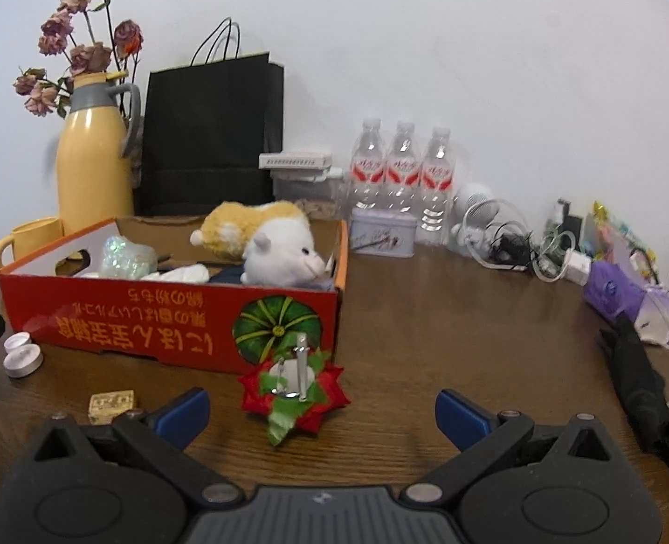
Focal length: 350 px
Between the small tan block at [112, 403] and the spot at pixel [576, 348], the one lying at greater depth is the spot at pixel [576, 348].
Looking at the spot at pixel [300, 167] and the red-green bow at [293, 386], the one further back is the spot at pixel [300, 167].
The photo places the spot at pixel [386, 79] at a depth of 58 centimetres.
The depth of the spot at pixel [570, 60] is 50 centimetres.
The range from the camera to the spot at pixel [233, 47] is 57 centimetres.
